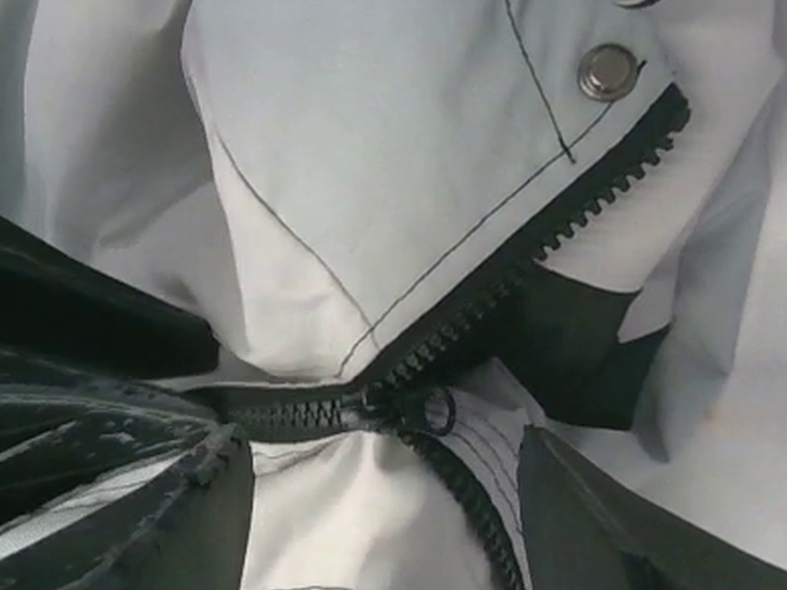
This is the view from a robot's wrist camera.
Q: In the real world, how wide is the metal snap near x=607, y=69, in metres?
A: 0.01 m
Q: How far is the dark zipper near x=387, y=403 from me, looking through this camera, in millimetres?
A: 182 mm
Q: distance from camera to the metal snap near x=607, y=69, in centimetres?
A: 15 cm
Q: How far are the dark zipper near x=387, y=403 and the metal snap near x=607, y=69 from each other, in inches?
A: 3 in
